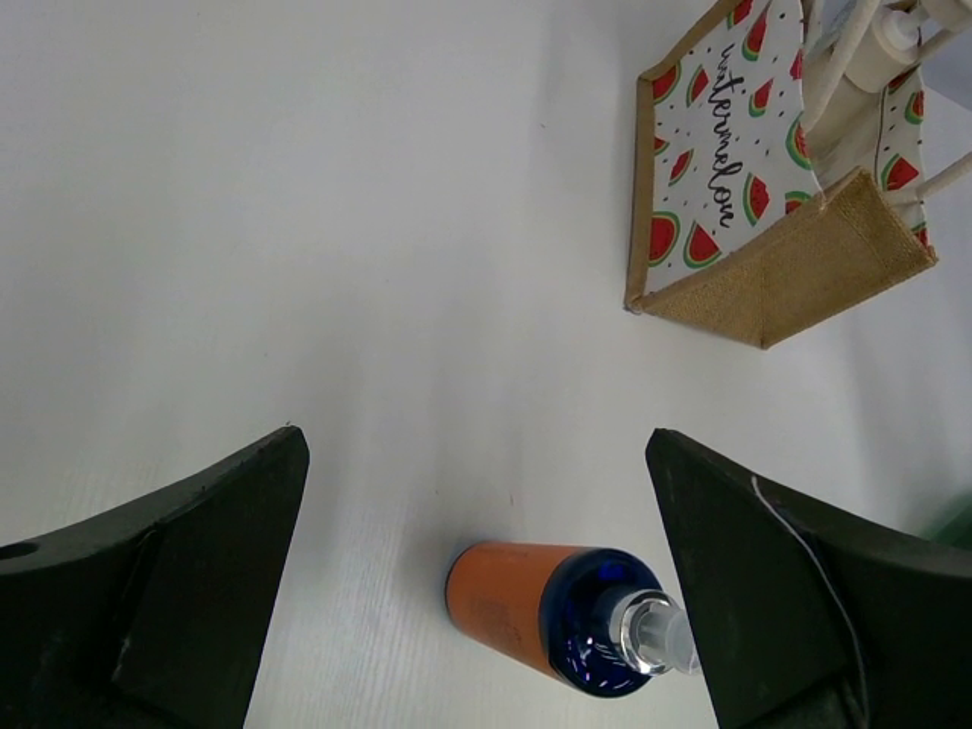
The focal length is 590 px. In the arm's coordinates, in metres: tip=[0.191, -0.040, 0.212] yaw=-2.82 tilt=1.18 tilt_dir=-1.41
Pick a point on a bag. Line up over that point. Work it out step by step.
Bag: at (761, 239)
Going straight down, the gripper lands at: (350, 498)
Offset right in the picture ≈ 0.205 m
Offset up in the picture ≈ 0.146 m
Picture right, in the arm's axes = (cos(yaw), sin(yaw)) = (cos(-2.82), sin(-2.82)) = (-0.949, -0.316)
Picture up, in the arm's axes = (-sin(yaw), cos(yaw)) = (0.316, -0.949)
Move = offset right × picture right + offset up × picture up = 0.205 × (-0.949, -0.316) + 0.146 × (0.316, -0.949) = (-0.148, -0.203) m
Goal = tip + move = (0.191, -0.040) + (-0.148, -0.203) = (0.043, -0.243) m
Distance to move = √((-0.148)² + (-0.203)²) = 0.251 m
Lined up before the move (within 0.02 m)? 0.251 ≥ 0.02, so no
